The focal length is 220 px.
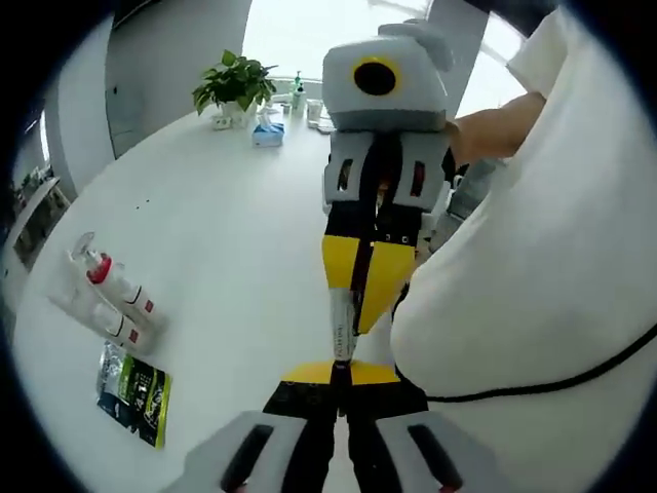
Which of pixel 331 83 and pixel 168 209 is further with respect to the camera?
pixel 168 209

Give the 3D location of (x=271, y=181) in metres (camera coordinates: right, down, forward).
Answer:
(-0.164, -0.193, 0.491)

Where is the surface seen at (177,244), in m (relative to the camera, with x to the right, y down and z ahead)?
(-0.299, -0.028, 0.322)

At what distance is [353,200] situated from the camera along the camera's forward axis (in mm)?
124

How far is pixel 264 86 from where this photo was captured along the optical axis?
26.95 inches

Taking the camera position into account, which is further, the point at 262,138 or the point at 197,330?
the point at 262,138

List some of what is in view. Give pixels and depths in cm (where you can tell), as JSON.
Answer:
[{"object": "slim white tube", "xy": [343, 320], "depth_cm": 11.0}, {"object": "tissue box", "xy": [269, 131], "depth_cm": 58.4}, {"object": "potted plant", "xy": [236, 82]}]

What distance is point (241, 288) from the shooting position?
302 mm

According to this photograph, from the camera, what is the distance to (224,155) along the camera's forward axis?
0.554 metres

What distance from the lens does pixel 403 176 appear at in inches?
4.64

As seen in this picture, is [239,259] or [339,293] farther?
[239,259]

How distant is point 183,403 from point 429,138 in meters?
0.370

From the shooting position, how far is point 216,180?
464 millimetres

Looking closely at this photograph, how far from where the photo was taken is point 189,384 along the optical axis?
0.194 meters

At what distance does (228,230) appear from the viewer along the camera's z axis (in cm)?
36.7

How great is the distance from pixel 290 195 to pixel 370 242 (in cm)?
38.9

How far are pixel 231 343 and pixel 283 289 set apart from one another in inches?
4.45

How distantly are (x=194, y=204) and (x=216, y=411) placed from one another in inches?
16.13
